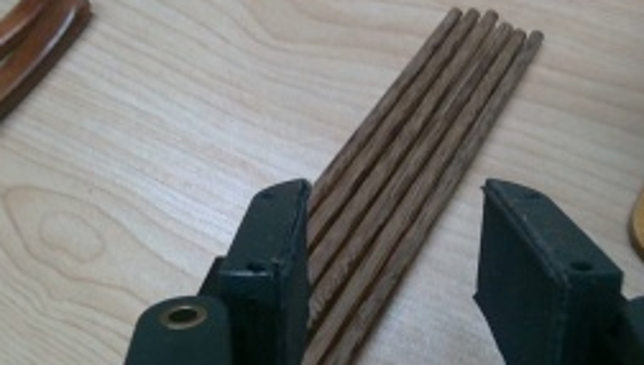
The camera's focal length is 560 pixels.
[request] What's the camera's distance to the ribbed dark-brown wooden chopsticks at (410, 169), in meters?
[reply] 0.16 meters.
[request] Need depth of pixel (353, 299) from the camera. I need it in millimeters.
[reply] 142 millimeters.
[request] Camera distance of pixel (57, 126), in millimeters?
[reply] 194 millimeters.
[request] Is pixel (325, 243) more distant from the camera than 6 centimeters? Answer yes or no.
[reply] Yes.
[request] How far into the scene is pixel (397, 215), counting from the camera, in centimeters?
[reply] 15 centimeters.
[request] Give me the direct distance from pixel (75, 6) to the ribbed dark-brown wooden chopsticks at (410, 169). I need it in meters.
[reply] 0.14 meters.
